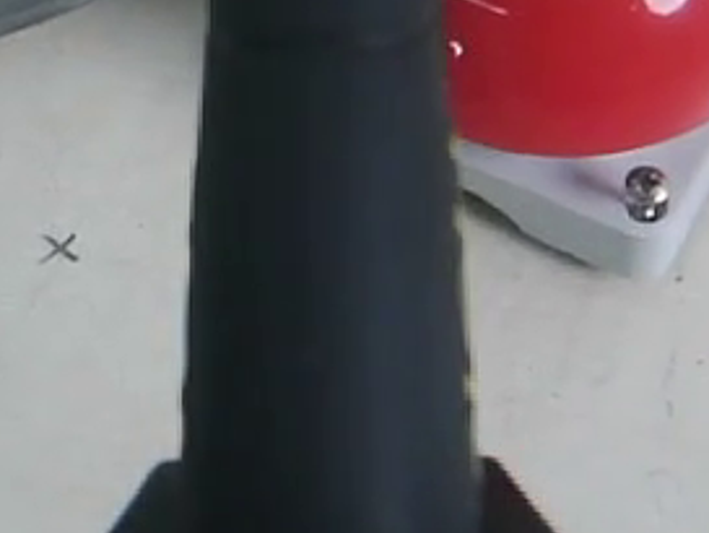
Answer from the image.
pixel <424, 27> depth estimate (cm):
9.8
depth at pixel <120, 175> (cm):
28.6
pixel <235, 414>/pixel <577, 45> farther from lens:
pixel <577, 45>
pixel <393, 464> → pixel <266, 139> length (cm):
2.4
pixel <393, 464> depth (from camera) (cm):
8.4
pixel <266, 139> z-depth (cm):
9.1
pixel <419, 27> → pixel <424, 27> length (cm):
0.1
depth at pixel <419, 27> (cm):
9.7
